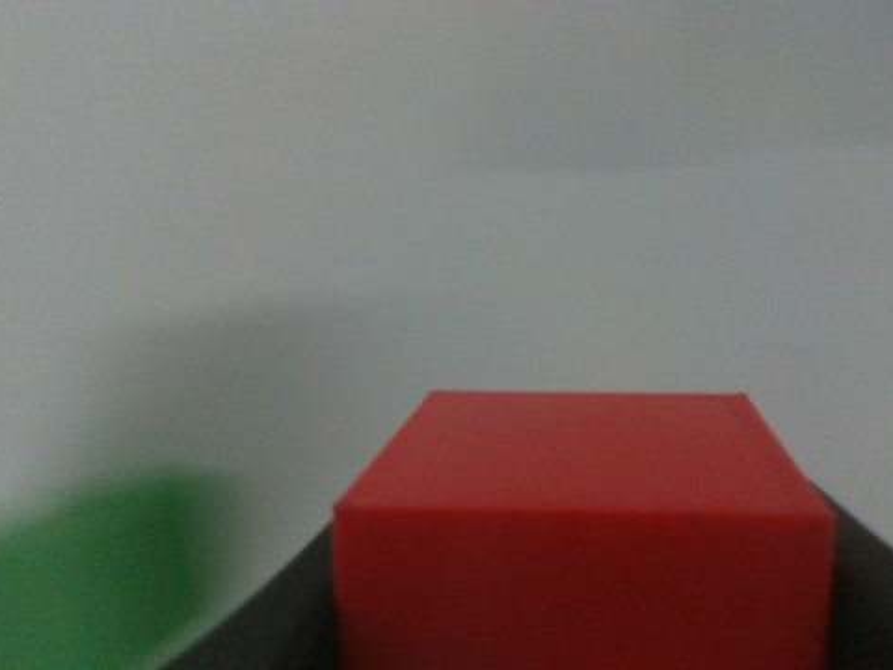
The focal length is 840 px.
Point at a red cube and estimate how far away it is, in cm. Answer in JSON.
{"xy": [583, 531], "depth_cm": 9.3}
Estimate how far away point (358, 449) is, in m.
0.237
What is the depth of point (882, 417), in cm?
23.0
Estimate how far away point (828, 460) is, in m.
0.232
